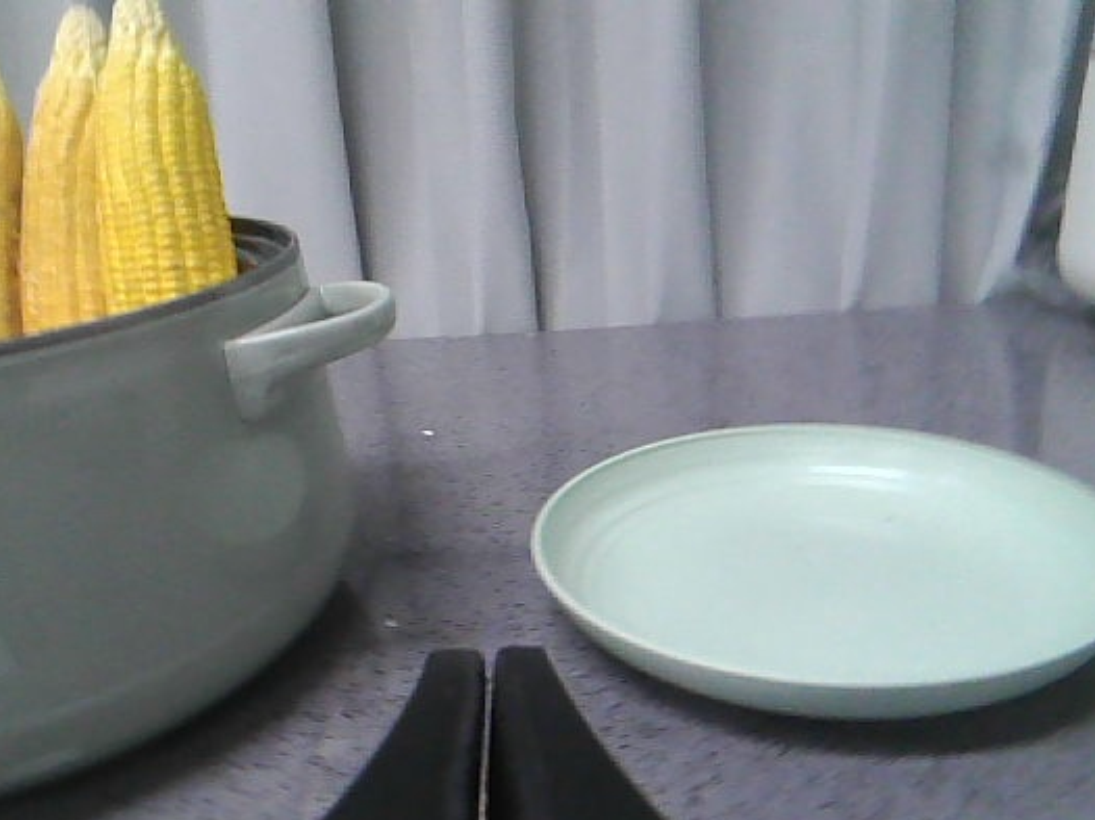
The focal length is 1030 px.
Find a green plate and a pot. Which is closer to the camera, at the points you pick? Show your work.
Green plate: at (794, 567), depth ≈ 38.2 cm
Pot: at (90, 521), depth ≈ 27.4 cm
Compare the depths: 27.4 < 38.2
Answer: pot
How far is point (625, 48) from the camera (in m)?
0.688
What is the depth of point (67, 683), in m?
0.279
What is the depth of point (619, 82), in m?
0.698
